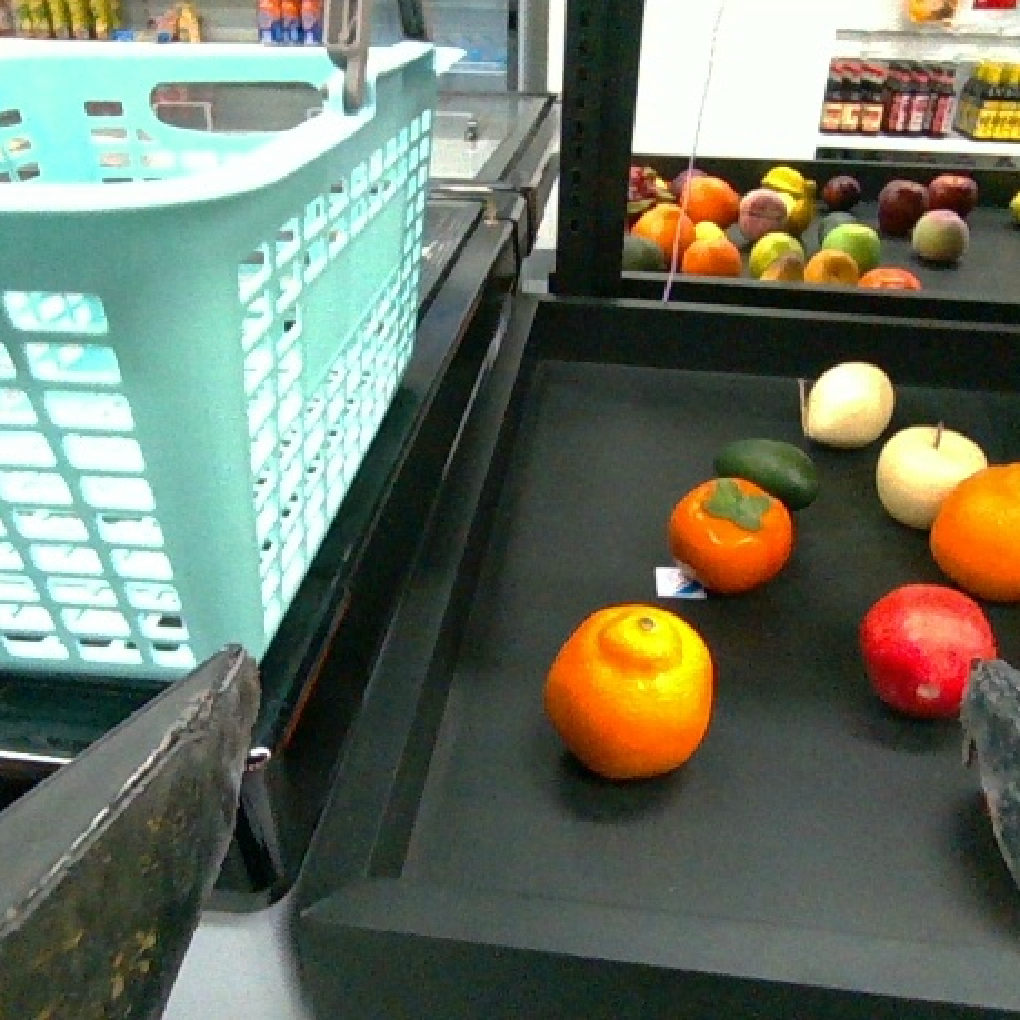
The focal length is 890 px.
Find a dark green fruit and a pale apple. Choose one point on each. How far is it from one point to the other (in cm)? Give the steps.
Dark green fruit: at (770, 463), depth ~ 73.6 cm
Pale apple: at (923, 458), depth ~ 72.1 cm
Gap in the image plane ~ 12.2 cm
Depth gap = 73.6 - 72.1 = 1.5 cm
Distance = sqrt(gap in the image plane**2 + depth gap**2) = sqrt(12.2**2 + 1.5**2) = 12.3 cm
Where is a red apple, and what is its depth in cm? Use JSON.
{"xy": [923, 632], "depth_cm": 53.5}
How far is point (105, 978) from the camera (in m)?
0.072
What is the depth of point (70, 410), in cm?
25.3
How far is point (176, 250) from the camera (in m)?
0.226
